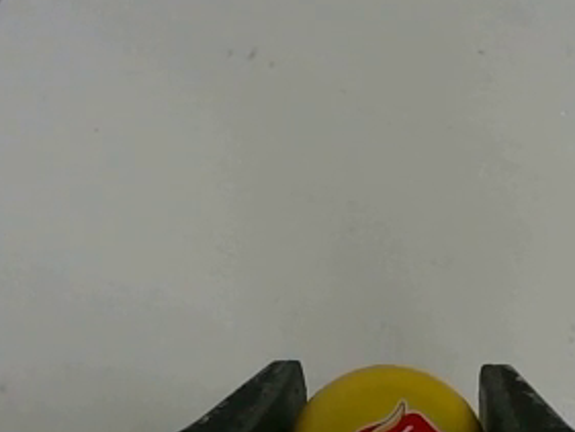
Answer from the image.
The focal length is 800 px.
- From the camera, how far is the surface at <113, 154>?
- 37.1 centimeters
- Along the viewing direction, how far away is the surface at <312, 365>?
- 32.0 centimeters
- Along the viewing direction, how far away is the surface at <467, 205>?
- 33.3 centimeters
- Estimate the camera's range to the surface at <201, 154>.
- 36.3 centimeters
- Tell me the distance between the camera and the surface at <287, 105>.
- 36.5 centimeters
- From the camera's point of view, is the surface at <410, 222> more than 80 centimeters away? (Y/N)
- N
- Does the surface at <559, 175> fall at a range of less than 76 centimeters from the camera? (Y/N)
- Y
